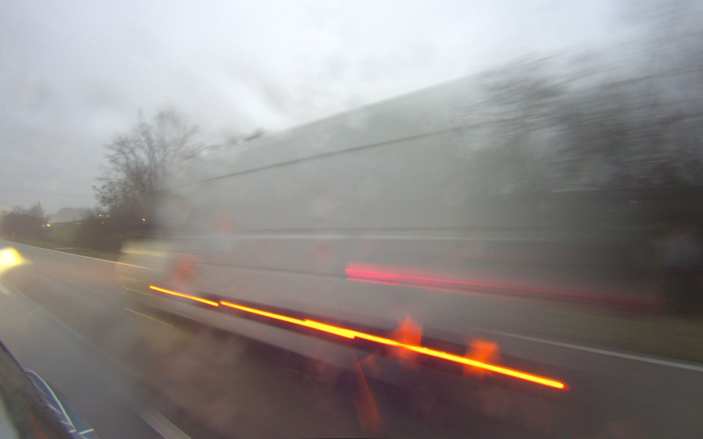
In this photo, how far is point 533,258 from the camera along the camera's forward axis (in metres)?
1.96

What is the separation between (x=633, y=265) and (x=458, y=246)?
2.74 feet

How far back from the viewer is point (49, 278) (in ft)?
35.0

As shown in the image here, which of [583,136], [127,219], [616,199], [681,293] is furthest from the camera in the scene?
[127,219]

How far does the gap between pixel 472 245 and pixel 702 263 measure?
0.97 metres

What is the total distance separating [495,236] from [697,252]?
0.83m

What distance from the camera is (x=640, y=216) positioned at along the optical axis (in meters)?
1.67

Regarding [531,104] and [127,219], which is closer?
[531,104]

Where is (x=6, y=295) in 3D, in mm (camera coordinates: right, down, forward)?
(-7441, 1645, 8006)

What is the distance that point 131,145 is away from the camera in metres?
36.5

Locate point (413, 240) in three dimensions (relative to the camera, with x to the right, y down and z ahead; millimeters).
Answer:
(448, 144, 2410)

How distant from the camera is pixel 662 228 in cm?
164

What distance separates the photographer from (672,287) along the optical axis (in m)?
1.58

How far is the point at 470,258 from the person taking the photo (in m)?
2.19

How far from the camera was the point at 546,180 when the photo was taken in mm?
1937

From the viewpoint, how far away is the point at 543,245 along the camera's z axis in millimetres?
1912

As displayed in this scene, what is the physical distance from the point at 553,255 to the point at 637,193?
1.49ft

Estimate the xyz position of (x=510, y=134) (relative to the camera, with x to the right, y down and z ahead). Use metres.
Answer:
(0.95, -0.47, 2.11)

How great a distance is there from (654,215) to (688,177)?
20cm

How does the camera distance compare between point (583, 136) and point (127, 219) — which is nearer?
point (583, 136)

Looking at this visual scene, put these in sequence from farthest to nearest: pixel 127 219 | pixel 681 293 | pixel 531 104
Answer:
pixel 127 219
pixel 531 104
pixel 681 293

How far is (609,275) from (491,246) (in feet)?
1.88

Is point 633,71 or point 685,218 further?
point 633,71
